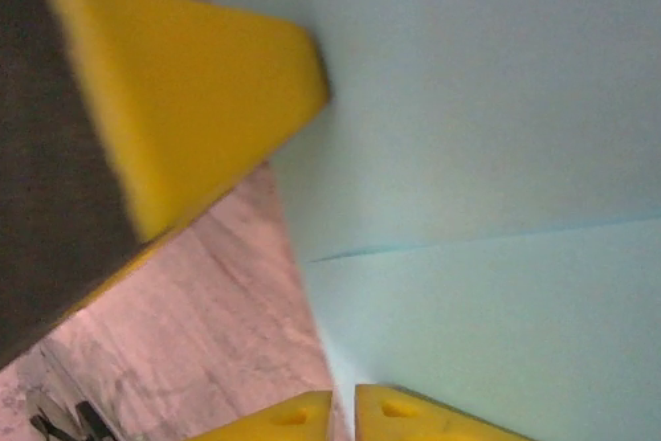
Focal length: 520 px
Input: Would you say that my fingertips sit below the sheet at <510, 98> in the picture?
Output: yes
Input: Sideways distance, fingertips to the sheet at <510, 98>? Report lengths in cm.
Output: right: 2.1 cm
